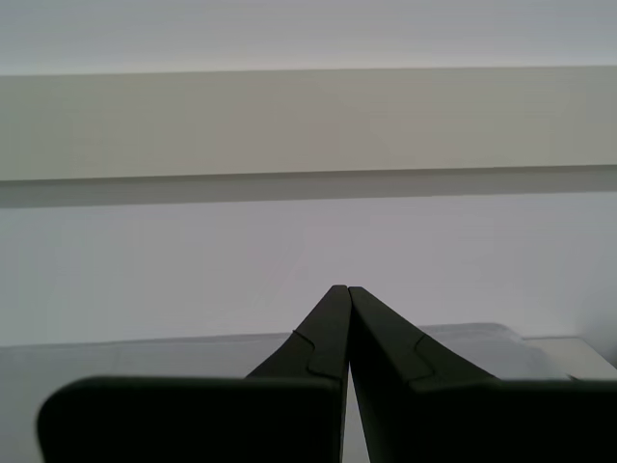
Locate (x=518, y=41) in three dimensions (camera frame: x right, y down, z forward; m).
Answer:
(0.246, -0.232, 0.450)

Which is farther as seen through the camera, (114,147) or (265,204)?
(265,204)

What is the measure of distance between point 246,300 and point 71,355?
0.962 feet

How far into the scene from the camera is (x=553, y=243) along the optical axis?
1.857ft

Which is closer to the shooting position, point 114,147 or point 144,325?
point 114,147

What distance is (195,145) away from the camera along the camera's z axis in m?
0.462

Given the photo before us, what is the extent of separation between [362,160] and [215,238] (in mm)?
243

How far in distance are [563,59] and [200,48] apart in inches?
17.48

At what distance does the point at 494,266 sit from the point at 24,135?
0.668 metres

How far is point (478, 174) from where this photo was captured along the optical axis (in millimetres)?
525

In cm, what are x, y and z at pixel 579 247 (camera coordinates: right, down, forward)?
(40.6, 2.1, 57.0)

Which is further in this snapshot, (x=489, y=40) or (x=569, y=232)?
(x=569, y=232)

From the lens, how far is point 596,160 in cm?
47.7

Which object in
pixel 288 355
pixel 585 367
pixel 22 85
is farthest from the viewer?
pixel 585 367

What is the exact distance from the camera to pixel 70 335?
0.605 metres

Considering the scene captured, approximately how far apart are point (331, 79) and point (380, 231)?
22.6 centimetres

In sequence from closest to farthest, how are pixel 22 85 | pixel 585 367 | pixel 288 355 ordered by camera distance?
pixel 288 355, pixel 22 85, pixel 585 367

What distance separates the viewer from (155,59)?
45.0 cm

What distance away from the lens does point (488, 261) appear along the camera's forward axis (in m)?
0.575

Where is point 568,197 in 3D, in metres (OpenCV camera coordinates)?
(0.368, -0.053, 0.541)

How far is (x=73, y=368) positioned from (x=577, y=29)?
0.825 metres

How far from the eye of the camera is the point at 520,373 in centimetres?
54.1

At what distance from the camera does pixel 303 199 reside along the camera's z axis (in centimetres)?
53.4
